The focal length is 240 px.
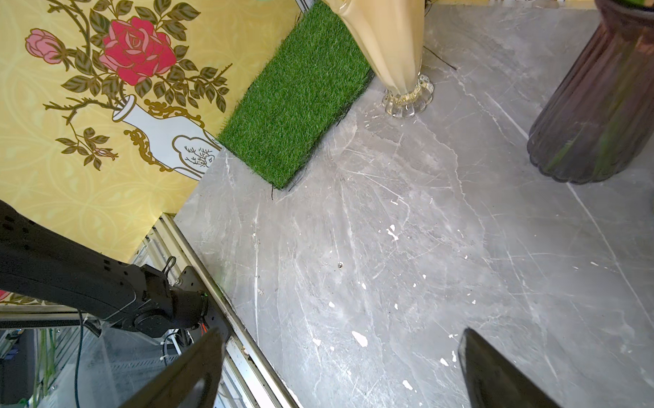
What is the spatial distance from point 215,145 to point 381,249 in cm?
55.5

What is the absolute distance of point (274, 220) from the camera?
49.4 centimetres

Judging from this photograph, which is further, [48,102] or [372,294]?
[48,102]

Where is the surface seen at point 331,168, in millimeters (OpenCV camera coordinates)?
(12, -65, 474)

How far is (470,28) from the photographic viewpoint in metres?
0.440

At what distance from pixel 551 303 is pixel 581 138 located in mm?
170

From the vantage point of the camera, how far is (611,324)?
0.240 m

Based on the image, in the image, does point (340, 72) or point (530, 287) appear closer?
point (530, 287)

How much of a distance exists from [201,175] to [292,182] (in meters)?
0.346

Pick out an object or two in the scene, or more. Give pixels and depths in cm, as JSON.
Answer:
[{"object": "grass mat", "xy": [294, 107], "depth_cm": 57.4}]

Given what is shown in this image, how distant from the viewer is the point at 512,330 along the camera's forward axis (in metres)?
0.275

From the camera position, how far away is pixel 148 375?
0.506 metres

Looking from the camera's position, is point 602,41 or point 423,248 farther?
point 423,248

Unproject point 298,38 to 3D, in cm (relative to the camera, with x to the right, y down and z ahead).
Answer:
(-7.7, -42.2, 66.8)

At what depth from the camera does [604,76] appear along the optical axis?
188 mm

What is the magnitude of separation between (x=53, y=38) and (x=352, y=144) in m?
0.537

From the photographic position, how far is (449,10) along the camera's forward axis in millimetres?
476

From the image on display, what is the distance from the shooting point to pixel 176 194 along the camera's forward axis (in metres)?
0.681
